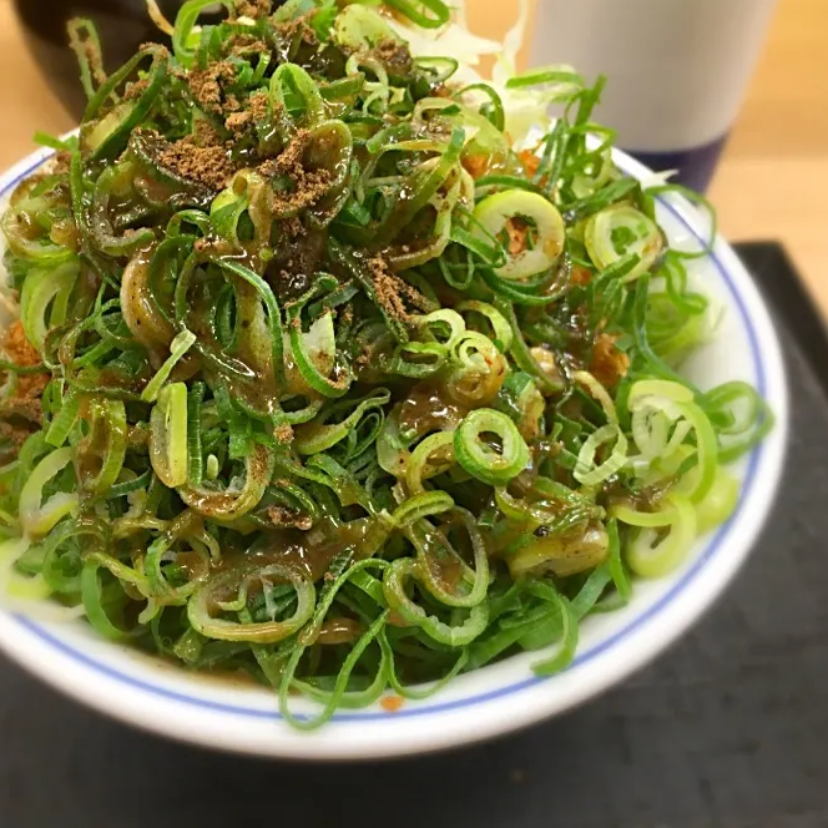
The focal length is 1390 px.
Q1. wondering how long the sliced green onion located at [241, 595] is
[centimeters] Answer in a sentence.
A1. Judging from the image, the sliced green onion located at [241, 595] is about 2.3 cm long.

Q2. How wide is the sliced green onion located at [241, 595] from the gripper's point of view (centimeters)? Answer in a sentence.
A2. The sliced green onion located at [241, 595] measures 1.3 cm across.

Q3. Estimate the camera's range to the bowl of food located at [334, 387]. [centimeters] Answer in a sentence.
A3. The camera depth at the bowl of food located at [334, 387] is 25.1 cm.

